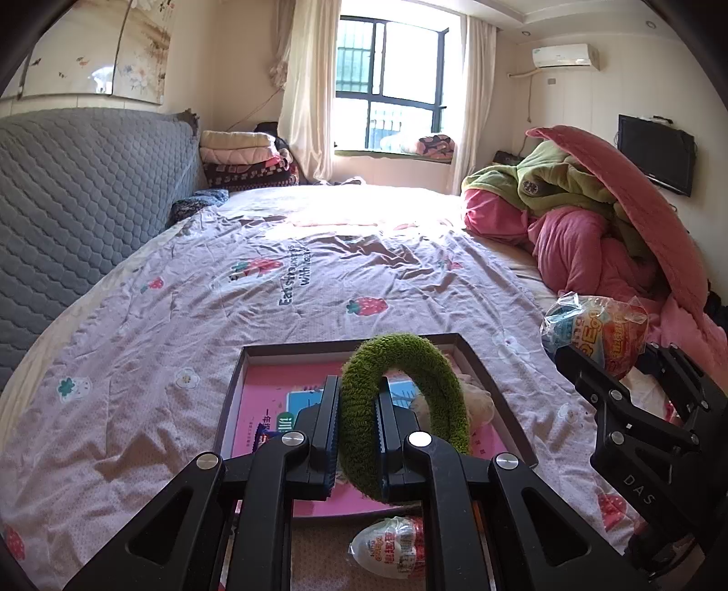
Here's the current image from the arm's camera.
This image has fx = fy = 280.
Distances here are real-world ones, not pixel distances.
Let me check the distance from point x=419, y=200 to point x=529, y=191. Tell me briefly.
Straight line: 56.5 cm.
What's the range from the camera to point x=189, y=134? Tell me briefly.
Somewhere near 119.2 cm.
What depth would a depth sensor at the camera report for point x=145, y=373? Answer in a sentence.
That's 30.5 cm.
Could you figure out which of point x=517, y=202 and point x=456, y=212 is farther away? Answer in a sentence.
Point x=456, y=212 is further.
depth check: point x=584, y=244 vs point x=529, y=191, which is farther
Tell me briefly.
Point x=529, y=191, by depth.
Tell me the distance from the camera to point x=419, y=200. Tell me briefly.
121.1 cm from the camera.
